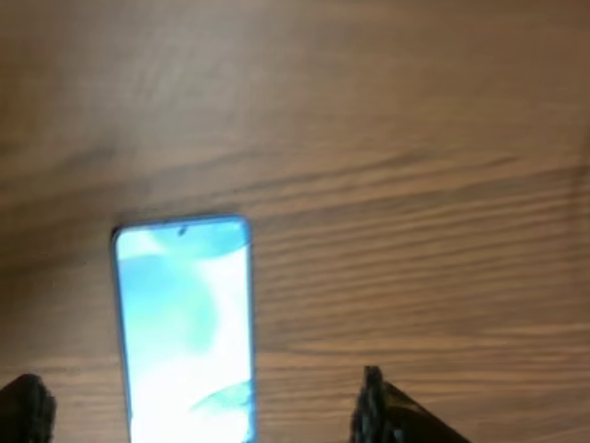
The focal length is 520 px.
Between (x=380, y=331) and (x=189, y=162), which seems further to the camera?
(x=380, y=331)

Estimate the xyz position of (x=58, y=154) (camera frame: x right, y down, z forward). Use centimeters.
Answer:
(-12.0, -3.4, 25.0)

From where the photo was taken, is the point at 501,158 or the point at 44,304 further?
the point at 501,158

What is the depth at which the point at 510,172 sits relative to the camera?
358 mm

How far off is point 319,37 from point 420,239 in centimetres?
14.0

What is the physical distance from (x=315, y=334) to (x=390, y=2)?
0.198 meters

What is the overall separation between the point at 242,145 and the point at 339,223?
0.077 m

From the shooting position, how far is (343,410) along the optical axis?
352 millimetres

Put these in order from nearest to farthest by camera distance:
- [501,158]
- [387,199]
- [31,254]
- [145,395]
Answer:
[31,254], [145,395], [387,199], [501,158]

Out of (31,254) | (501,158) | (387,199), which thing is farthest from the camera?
(501,158)

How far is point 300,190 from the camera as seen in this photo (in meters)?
0.305

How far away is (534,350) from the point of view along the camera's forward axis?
0.402 meters

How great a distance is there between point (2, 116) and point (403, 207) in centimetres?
23.3

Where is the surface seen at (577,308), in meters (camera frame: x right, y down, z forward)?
(0.199, 0.062, 0.408)

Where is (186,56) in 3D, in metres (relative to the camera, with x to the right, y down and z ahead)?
(-0.056, -0.085, 0.264)

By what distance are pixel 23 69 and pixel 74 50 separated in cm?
2.7

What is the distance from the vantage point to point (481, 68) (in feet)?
1.092

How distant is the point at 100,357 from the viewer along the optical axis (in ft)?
0.922

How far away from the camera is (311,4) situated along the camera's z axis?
0.284 m

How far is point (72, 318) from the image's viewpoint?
0.887ft

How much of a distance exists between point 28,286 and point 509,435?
0.357 meters

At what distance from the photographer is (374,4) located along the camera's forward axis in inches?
11.70
